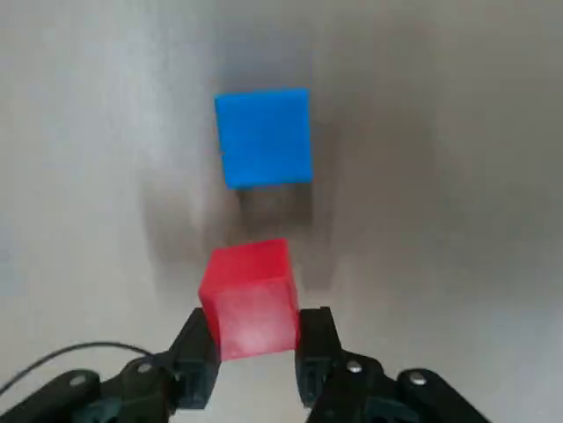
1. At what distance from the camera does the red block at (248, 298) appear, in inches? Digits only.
4.6
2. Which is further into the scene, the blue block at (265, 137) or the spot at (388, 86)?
spot at (388, 86)
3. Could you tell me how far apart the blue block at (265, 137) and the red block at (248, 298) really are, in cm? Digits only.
5.9
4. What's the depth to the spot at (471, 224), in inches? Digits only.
7.3
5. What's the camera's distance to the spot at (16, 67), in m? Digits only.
0.142
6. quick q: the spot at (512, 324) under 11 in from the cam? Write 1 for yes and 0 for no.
1
